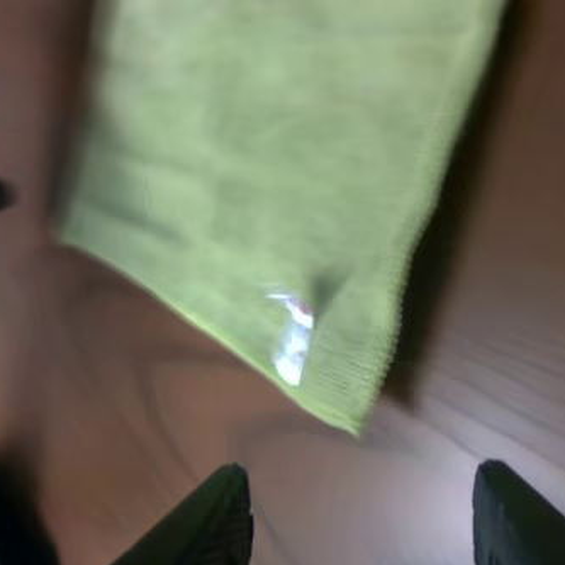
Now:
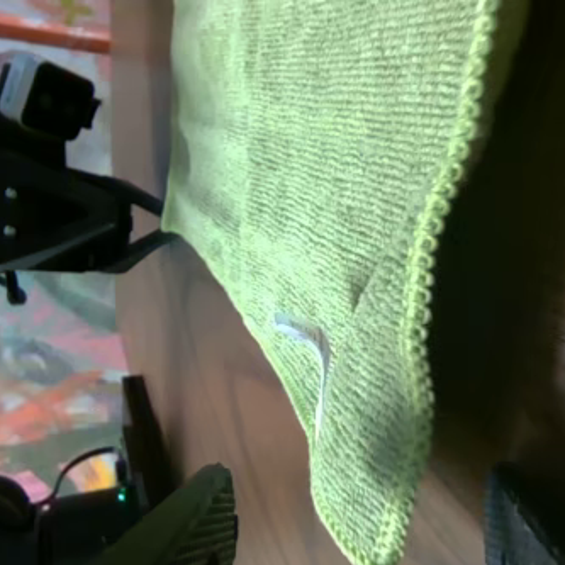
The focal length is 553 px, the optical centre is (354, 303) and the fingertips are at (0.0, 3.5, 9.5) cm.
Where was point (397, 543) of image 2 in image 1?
[369, 407]
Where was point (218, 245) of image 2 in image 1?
[153, 257]
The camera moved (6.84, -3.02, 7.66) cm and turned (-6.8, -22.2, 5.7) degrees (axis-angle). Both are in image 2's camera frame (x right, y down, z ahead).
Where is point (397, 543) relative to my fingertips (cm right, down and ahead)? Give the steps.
Same point in image 1: (369, 407)
Lens distortion: small
Without the rotation = (369, 407) rotated by (6.8, 22.2, -5.7) degrees = (603, 333)
Disparity in y = 333 - 543 = -210 px
Pixels from centre = 333 - 303 = 30 px
Depth = (focal length * move down - pixels from centre * move ahead) / disparity = (553 * (-3.02) - 30 * 7.66) / (-210) = (-1670.06 - 229.8) / (-210) = -1899.86 / (-210) = 9.0 cm
Right of the camera = (x - centre x) * depth / focal length = (397 - 354) * 9.0 / 553 = 0.7 cm
Down from the camera = (y - centre y) * depth / focal length = (543 - 303) * 9.0 / 553 = 3.9 cm
Offset = (right, down, depth) - fingertips = (0.7, 3.9, 9.0) - (0.0, 3.5, 9.5) = (0.7, 0.4, -0.5) cm
Would the fingertips close on that exact spot? yes
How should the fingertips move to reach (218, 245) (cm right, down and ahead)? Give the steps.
Same point in image 1: (153, 257)
Lens distortion: small
Without the rotation = (153, 257) rotated by (6.8, 22.2, -5.7) degrees = (368, 203)
Disparity in x = 368 - 218 = 150 px
Pixels from centre = 368 - 354 = 14 px
Depth = (focal length * move right - pixels from centre * move ahead) / disparity = (553 * 6.84 - 14 * 7.66) / 150 = (3782.52 - 107.24) / 150 = 3675.28 / 150 = 24.5 cm
Right of the camera = (x - centre x) * depth / focal length = (218 - 354) * 24.5 / 553 = -6.0 cm
Down from the camera = (y - centre y) * depth / focal length = (245 - 303) * 24.5 / 553 = -2.6 cm
Offset = (right, down, depth) - fingertips = (-6.0, -2.6, 24.5) - (0.0, 3.5, 9.5) = (-6.0, -6.1, 15.0) cm
Would the fingertips close on that exact spot? no
